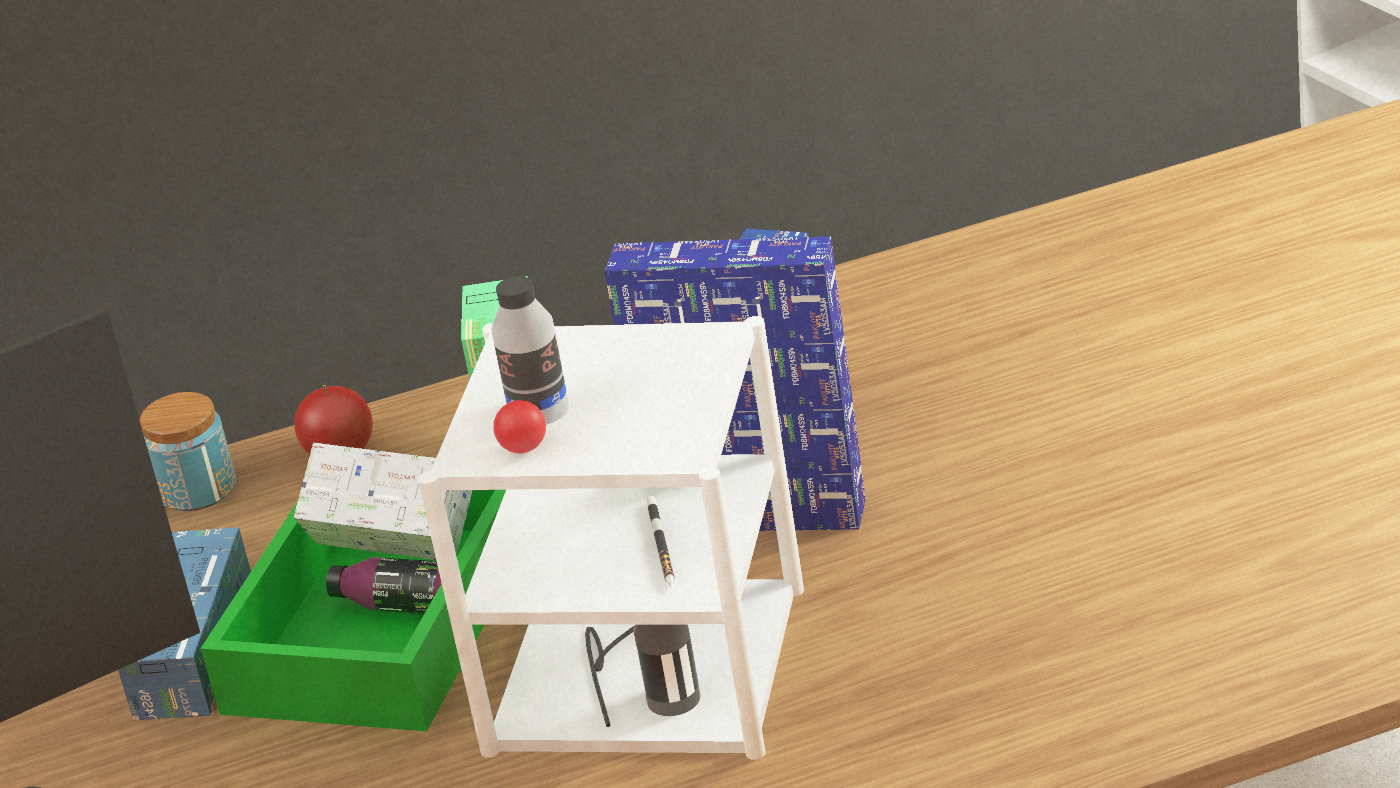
- depth of the box at (372,501)
Roughly is fine. Write numbers in words.
- Nine feet.
- Check if the bottle at (667,668) is closer to camera than the jar at (188,451). Reply YES or NO.
- YES.
- Please report the distance between the lens and pixel (739,505). Roughly is fine. Write numbers in words.
- Eight feet.
- Of pixel (1026,102) and pixel (613,698), which has the smaller depth?
- Pixel (613,698).
